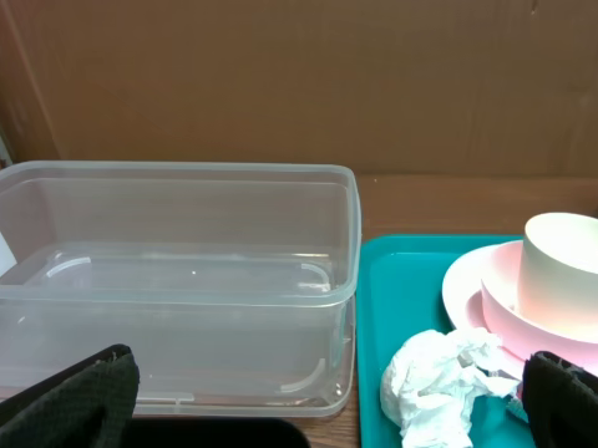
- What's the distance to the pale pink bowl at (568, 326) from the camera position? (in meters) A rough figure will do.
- 0.25 m
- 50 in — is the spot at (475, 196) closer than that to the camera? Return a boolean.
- True
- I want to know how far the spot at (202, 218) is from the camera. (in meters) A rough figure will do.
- 0.41 m
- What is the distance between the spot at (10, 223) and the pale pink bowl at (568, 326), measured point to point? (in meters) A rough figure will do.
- 0.46 m
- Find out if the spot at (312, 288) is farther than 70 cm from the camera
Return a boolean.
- False
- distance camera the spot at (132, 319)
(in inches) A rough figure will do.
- 10 in
